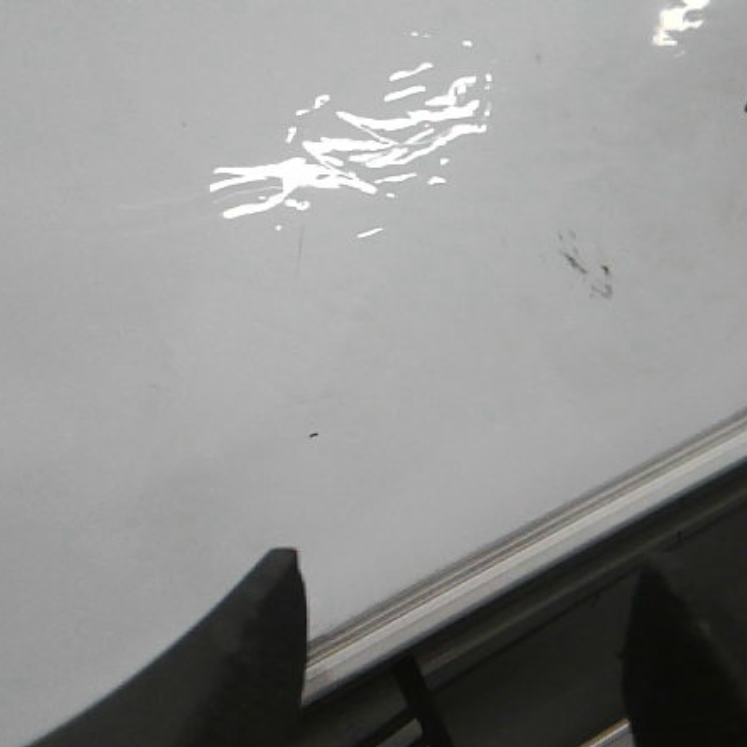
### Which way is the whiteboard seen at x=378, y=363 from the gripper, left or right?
Left

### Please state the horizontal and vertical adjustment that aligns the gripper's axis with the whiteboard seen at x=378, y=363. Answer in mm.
28 millimetres left, then 24 millimetres down

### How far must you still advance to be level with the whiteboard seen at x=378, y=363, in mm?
168 millimetres

